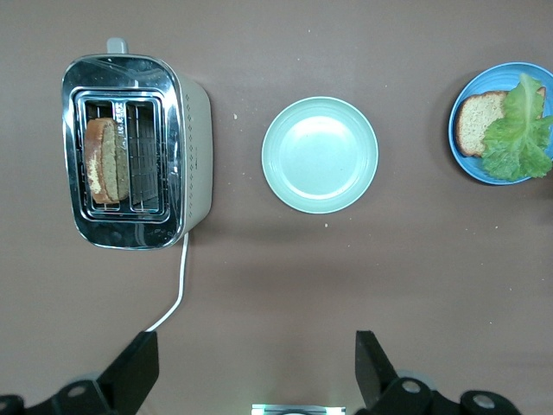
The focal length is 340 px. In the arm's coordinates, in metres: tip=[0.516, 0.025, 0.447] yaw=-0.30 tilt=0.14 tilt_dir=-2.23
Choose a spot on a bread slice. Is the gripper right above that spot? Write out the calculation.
Bread slice: at (106, 163)
Going straight down, the gripper lands at: (285, 191)
Gap right in the picture ≈ -0.203 m
Gap up in the picture ≈ 0.070 m
Picture right, in the arm's axes = (cos(yaw), sin(yaw)) = (cos(-0.30), sin(-0.30)) = (0.955, -0.296)
Picture up, in the arm's axes = (-sin(yaw), cos(yaw)) = (0.296, 0.955)
Move = gap right · picture right + gap up · picture up = -0.203 · (0.955, -0.296) + 0.070 · (0.296, 0.955) = (-0.173, 0.127) m
Goal = tip + move = (0.516, 0.025) + (-0.173, 0.127) = (0.343, 0.152) m
Distance to move = √((-0.173)² + 0.127²) = 0.215 m
Lined up (within 0.02 m)? 0.215 ≥ 0.02, so no
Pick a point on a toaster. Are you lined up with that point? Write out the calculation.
Toaster: at (160, 110)
Going straight down, the gripper lands at: (285, 191)
Gap right in the picture ≈ -0.146 m
Gap up in the picture ≈ 0.132 m
Picture right, in the arm's axes = (cos(yaw), sin(yaw)) = (cos(-0.30), sin(-0.30)) = (0.955, -0.296)
Picture up, in the arm's axes = (-sin(yaw), cos(yaw)) = (0.296, 0.955)
Move = gap right · picture right + gap up · picture up = -0.146 · (0.955, -0.296) + 0.132 · (0.296, 0.955) = (-0.100, 0.169) m
Goal = tip + move = (0.516, 0.025) + (-0.100, 0.169) = (0.416, 0.194) m
Distance to move = √((-0.100)² + 0.169²) = 0.196 m
Lined up (within 0.02 m)? 0.196 ≥ 0.02, so no
